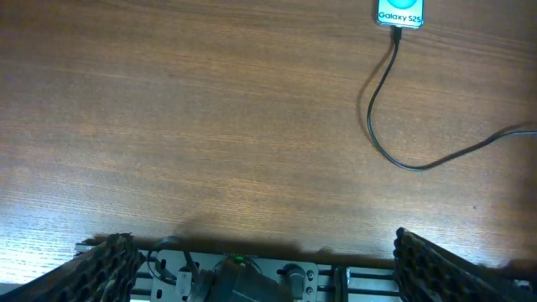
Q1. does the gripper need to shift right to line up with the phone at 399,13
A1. Yes.

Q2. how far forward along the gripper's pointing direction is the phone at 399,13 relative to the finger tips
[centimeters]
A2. Approximately 38 centimeters.

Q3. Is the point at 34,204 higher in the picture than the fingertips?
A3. Yes.

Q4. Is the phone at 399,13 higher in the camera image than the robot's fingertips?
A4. Yes.

